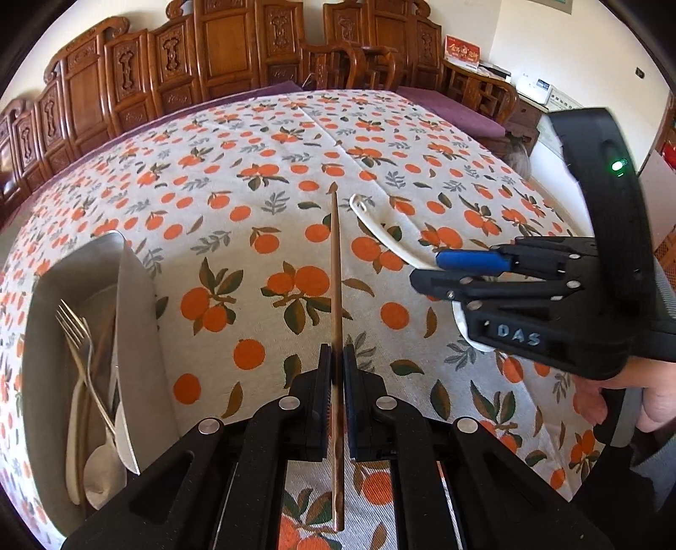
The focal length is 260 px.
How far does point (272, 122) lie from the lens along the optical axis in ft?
1.177

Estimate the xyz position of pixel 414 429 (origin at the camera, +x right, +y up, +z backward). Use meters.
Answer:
(0.021, -0.039, -0.062)

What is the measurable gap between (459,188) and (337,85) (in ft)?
2.175

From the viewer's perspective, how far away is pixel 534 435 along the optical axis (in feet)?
0.419

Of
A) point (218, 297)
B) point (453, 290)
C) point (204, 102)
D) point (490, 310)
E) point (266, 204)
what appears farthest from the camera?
point (204, 102)

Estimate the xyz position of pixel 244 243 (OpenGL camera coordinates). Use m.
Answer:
(-0.078, 0.037, -0.206)

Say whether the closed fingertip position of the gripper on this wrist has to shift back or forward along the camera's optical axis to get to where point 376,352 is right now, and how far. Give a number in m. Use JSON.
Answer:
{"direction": "forward", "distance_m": 0.032}

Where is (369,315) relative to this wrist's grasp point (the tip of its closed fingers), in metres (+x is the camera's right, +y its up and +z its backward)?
(0.022, 0.016, -0.046)

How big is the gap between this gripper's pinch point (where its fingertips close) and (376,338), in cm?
4.6

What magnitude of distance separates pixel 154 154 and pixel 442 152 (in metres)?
0.467

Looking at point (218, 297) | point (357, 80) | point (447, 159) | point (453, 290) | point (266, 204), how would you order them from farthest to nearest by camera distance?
point (357, 80)
point (447, 159)
point (266, 204)
point (218, 297)
point (453, 290)

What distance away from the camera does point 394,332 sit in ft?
0.562

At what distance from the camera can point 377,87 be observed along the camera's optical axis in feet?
2.284

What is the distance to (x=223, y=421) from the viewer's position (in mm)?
130

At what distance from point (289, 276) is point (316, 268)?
0.85 inches

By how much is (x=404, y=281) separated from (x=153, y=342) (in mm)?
188

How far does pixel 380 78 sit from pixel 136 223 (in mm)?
869

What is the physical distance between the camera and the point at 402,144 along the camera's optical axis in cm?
33.6

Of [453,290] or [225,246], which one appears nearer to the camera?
[453,290]

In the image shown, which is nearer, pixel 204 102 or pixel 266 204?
pixel 266 204

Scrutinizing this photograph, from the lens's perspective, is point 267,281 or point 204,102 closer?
point 267,281

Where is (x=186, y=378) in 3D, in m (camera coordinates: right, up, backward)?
(-0.098, -0.058, -0.141)

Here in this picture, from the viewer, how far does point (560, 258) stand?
0.386 feet

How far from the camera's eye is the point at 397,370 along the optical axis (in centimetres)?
15.7

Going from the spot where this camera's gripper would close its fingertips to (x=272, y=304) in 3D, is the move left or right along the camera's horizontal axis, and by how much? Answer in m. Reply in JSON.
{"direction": "left", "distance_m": 0.045}

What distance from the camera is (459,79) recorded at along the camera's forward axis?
37.27 inches

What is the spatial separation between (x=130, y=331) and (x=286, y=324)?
0.102 m
